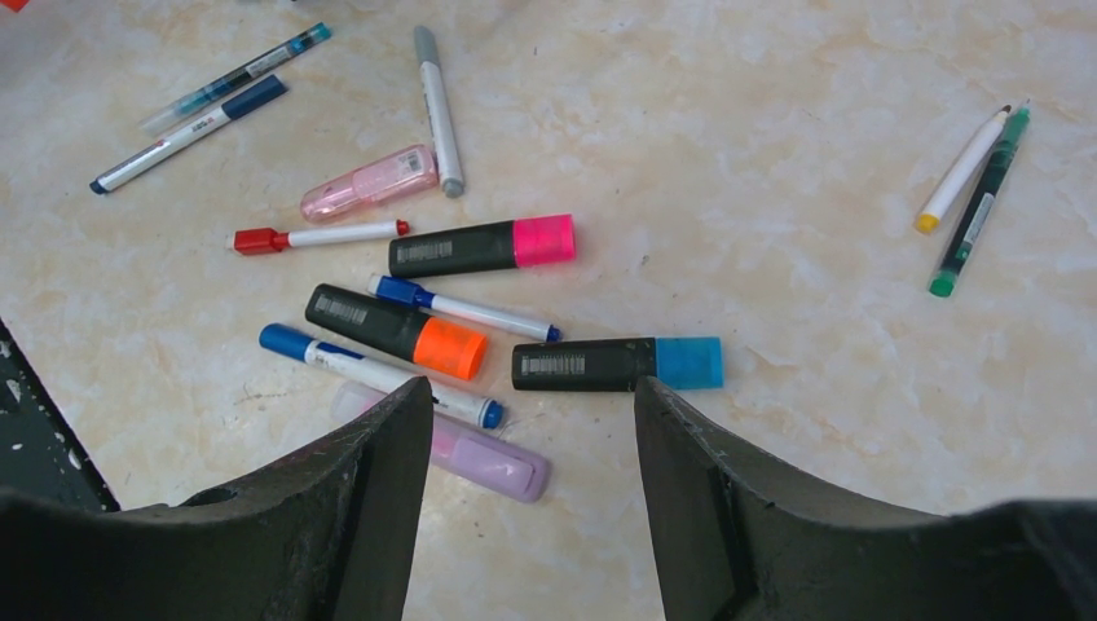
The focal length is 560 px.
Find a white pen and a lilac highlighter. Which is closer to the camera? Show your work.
White pen: pixel (268, 89), depth ≈ 36.3 cm
Lilac highlighter: pixel (501, 466), depth ≈ 27.1 cm
Comparison: 27.1 < 36.3
Closer: lilac highlighter
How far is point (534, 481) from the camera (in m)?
0.270
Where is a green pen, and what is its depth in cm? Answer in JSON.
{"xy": [969, 227], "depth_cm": 28.1}
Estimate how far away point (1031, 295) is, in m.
0.276
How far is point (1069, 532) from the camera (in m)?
0.034
